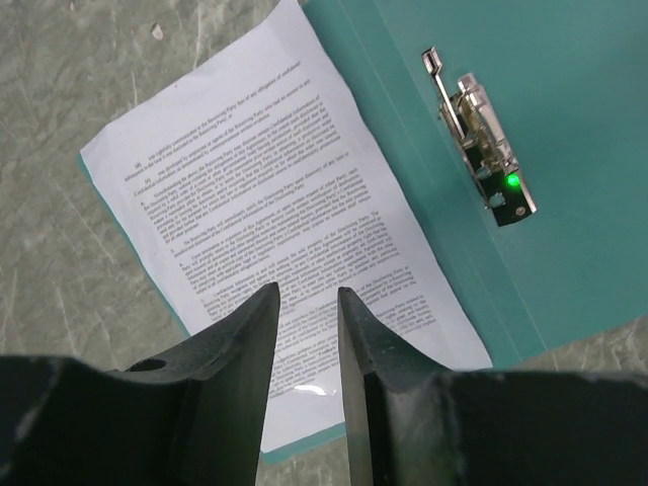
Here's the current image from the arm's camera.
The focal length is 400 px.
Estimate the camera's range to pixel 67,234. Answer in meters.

The depth is 0.32 m.

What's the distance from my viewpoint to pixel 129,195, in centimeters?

I'd estimate 31 cm.

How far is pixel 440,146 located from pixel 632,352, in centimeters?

roughly 21 cm

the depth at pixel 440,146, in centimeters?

Depth: 28 cm.

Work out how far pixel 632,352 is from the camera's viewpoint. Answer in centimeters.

29 cm, roughly.

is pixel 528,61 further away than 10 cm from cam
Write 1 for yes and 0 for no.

1

